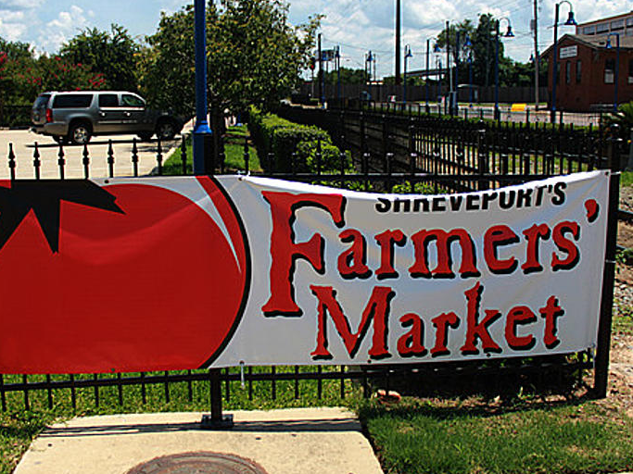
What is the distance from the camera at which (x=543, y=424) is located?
14.3 ft

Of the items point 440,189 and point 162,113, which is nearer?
point 440,189

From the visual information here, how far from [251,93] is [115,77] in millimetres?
38679

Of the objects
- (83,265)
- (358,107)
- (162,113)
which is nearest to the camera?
(83,265)

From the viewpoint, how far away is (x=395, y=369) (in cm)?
465

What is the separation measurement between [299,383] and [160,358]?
4.45ft

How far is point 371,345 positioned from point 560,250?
1.28 metres

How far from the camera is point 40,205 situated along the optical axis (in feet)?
13.4

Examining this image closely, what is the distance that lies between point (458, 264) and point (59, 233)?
2.27 metres

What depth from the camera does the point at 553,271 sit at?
15.2 ft

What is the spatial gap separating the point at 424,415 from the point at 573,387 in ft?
3.95

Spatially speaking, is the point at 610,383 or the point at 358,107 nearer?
the point at 610,383

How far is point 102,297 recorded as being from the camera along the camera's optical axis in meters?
4.18

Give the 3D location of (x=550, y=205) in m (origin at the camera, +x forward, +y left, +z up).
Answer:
(4.56, -1.39, 0.19)

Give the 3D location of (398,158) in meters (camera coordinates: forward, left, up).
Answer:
(14.38, -1.54, 1.49)

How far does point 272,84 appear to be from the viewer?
22.0m

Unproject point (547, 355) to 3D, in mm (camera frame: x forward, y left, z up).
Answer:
(4865, -1460, -753)

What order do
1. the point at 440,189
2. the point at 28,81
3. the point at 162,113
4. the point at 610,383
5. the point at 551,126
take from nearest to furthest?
the point at 610,383 → the point at 440,189 → the point at 551,126 → the point at 162,113 → the point at 28,81

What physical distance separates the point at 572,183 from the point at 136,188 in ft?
8.36

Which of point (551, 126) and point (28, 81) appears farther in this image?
point (28, 81)

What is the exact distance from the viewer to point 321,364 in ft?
14.5

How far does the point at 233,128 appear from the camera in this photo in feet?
131

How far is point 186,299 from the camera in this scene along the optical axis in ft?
13.9
